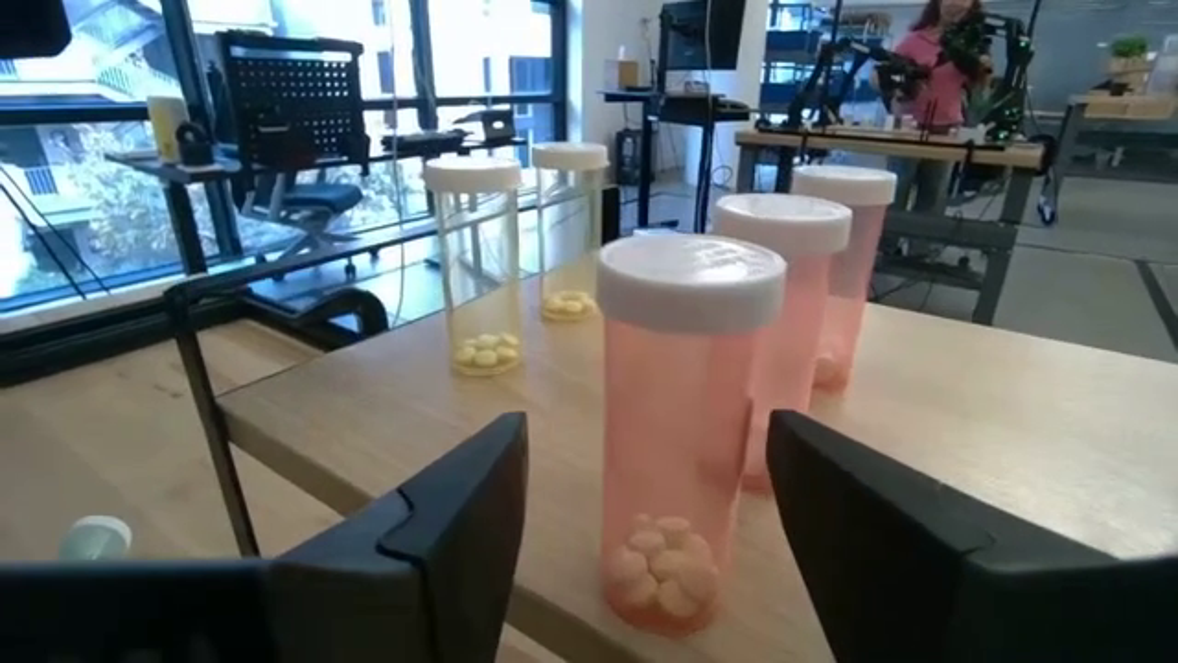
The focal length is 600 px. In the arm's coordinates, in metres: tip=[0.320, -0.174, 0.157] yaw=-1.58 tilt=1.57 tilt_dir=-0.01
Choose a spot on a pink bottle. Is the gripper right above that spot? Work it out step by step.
Pink bottle: pixel (678, 433)
Where the gripper would land: (654, 545)
Error right in the image ~ 0.000 m
Error up in the image ~ -0.020 m, after correcting for the viewing angle (in raw pixels, the point is above the landing spot)
Image right, in the arm's axes = (cos(yaw), sin(yaw)) = (cos(-1.58), sin(-1.58)) = (-0.009, -1.000)
Image up, in the arm's axes = (-sin(yaw), cos(yaw)) = (1.000, -0.009)
Move = error right * image right + error up * image up = 0.000 * (-0.009, -1.000) + (-0.020) * (1.000, -0.009) = (-0.020, 0.000) m
Goal = tip + move = (0.320, -0.174) + (-0.020, 0.000) = (0.300, -0.174) m
Length of the move = sqrt((-0.020)**2 + 0.000**2) = 0.02000 m
Lined up (within 0.02 m)? 0.02000 >= 0.02, so no
